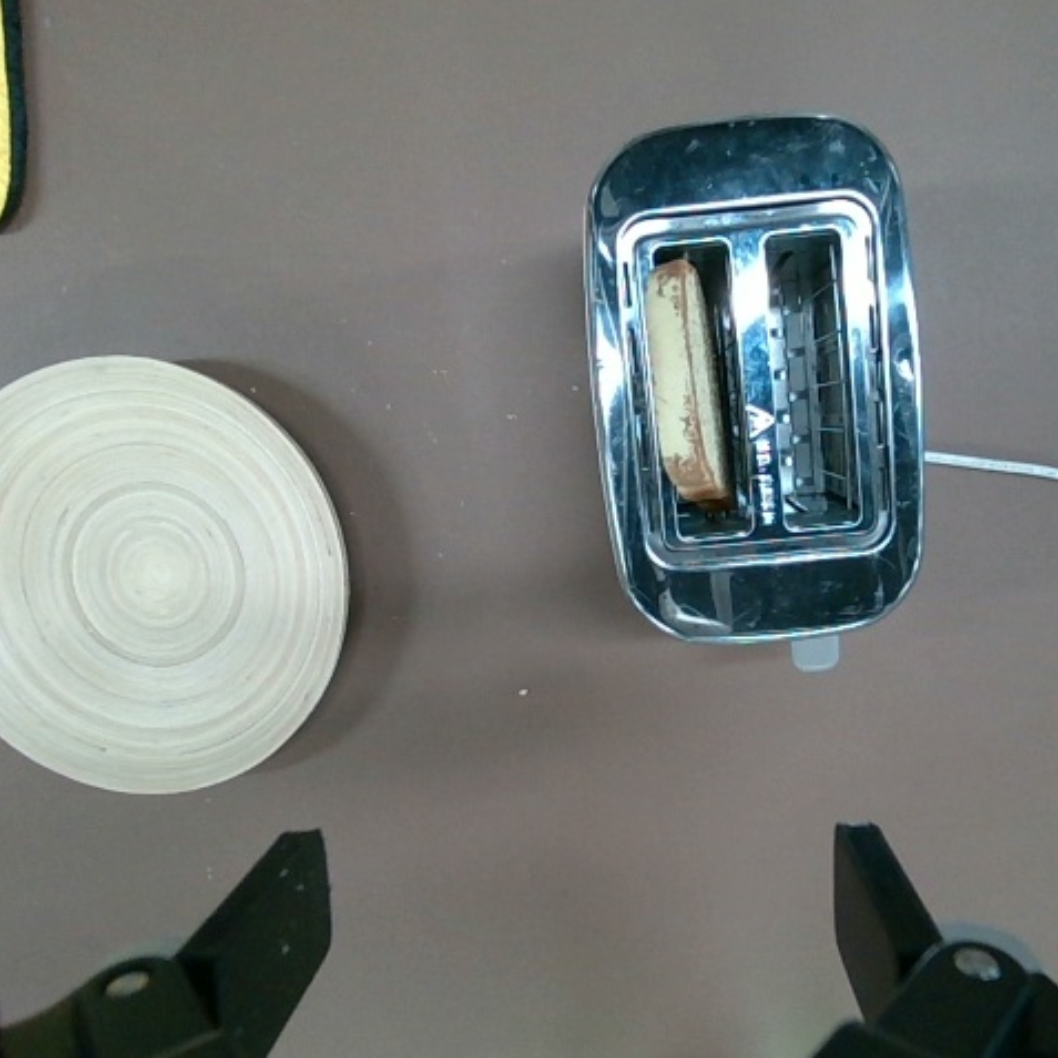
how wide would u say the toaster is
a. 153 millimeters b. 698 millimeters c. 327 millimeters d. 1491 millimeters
a
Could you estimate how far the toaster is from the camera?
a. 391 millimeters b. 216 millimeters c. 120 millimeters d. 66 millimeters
a
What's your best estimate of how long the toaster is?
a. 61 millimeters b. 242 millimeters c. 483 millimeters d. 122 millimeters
b
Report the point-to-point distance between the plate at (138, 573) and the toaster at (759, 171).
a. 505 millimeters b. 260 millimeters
a
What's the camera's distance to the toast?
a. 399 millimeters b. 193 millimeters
a
